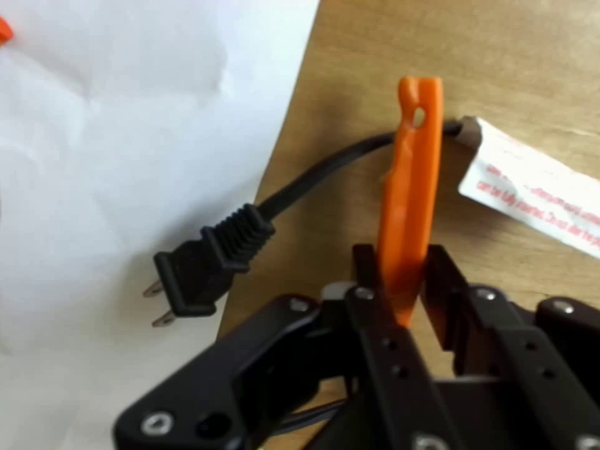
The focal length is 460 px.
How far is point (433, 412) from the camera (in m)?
0.075
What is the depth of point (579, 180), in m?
0.157
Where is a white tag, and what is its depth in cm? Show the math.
Position in the image: (519, 182)
Endpoints: (522, 221), (554, 159)
Apparent span = sqrt((554 - 522)^2 + (221 - 159)^2) = 70 px
Physical span ≈ 2.4 cm
Distance from the camera = focal length * physical span / apparent span = 460 * 2.4 / 70 = 15.8 cm
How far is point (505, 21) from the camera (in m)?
0.152
